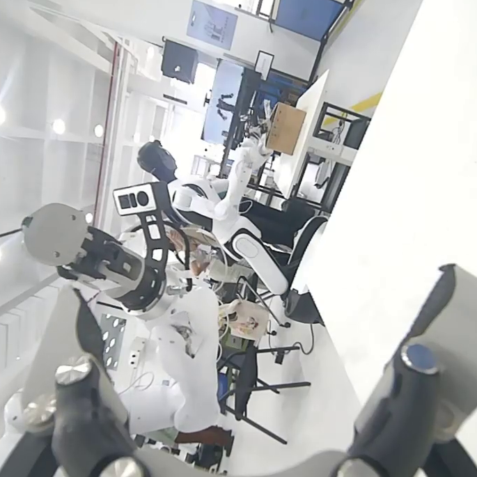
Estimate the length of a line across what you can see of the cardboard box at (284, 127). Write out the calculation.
Actual span ≈ 22.4 cm
Edge pixels: (277, 150), (291, 107)
Span in the image = √((291 − 277)² + (150 − 107)²) = 45 px
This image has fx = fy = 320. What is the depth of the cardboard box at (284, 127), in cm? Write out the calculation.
Distance from the camera = focal length × actual span ÷ span in the image = 320 × 22.4 ÷ 45 = 159.3 cm
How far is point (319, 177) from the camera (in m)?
2.71
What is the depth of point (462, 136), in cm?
33.4
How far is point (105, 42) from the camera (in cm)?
472.2
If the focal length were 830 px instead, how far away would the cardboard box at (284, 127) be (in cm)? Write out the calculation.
Distance from the camera = focal length × actual span ÷ span in the image = 830 × 22.4 ÷ 45 = 413.2 cm
